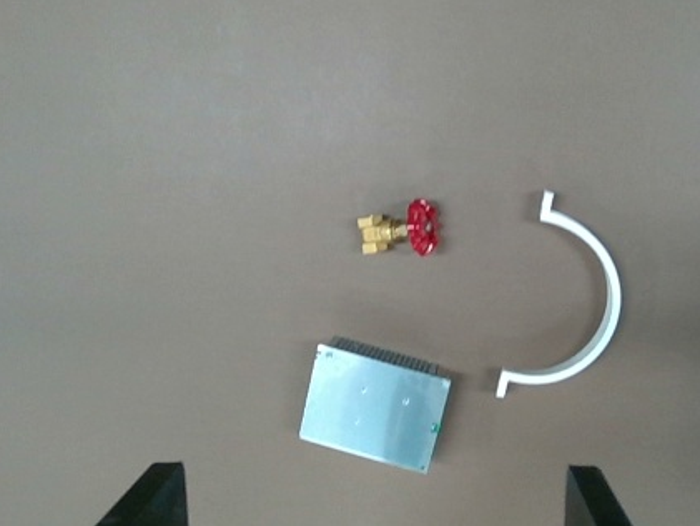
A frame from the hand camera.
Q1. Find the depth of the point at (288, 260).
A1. Roughly 26 in

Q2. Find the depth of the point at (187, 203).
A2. Roughly 26 in

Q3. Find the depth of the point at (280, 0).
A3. Roughly 24 in

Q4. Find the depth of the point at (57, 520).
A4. Roughly 30 in

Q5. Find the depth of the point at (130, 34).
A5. Roughly 25 in

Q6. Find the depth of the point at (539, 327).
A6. Roughly 24 in

